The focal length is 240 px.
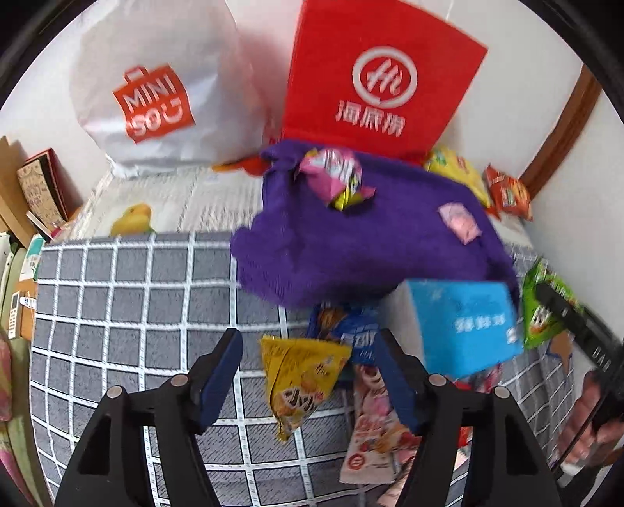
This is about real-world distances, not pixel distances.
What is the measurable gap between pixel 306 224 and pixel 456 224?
0.228m

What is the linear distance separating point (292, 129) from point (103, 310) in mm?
308

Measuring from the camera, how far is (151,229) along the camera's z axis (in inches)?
8.64

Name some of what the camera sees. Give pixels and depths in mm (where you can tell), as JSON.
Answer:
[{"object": "white shopping bag", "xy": [155, 89]}, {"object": "purple towel", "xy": [351, 241], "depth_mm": 255}, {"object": "yellow triangular packet", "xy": [300, 374], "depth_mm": 143}, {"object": "pink-yellow packet", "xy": [331, 174], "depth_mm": 221}, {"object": "blue box", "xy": [464, 327], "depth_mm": 163}]

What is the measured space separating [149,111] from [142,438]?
0.961 feet

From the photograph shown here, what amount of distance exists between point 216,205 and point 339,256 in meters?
0.149

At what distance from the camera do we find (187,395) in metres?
0.065

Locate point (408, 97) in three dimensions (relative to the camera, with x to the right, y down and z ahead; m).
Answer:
(0.130, -0.224, 0.229)

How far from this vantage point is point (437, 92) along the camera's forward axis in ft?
0.698

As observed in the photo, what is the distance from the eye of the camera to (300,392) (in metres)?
0.138

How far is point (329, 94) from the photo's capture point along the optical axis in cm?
23.7

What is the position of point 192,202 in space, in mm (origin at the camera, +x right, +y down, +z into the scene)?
(-134, -79, 248)

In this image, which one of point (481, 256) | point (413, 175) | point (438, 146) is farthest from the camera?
point (438, 146)

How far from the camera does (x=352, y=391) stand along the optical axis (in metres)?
0.179

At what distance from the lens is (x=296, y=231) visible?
22.0 cm

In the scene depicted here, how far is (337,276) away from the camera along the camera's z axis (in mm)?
188

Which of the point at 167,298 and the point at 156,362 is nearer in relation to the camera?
the point at 156,362

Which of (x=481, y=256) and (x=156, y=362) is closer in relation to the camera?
(x=156, y=362)
